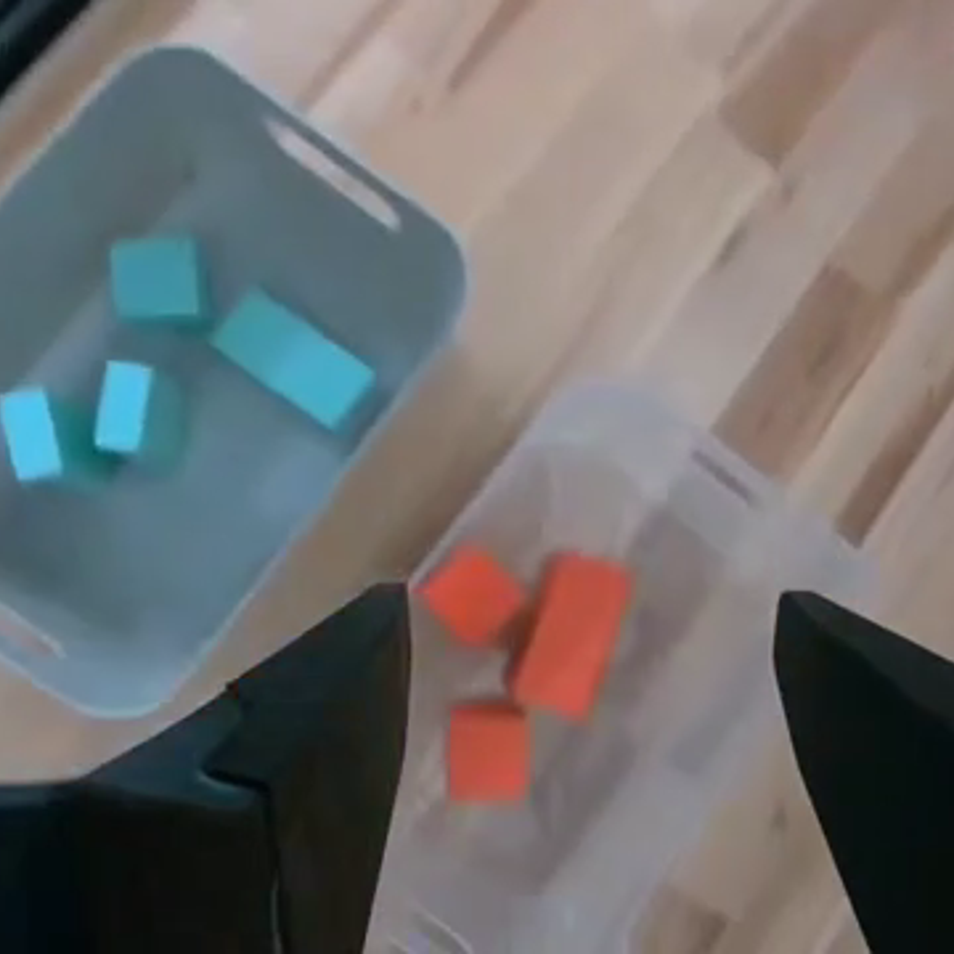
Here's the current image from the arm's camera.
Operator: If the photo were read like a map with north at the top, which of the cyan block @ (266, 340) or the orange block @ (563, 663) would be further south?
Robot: The orange block.
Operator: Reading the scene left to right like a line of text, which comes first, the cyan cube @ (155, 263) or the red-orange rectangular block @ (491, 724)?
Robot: The cyan cube.
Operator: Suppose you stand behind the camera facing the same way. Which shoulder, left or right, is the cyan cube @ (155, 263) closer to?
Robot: Left.
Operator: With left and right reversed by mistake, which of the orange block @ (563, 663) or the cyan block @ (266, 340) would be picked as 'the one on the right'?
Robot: The cyan block.
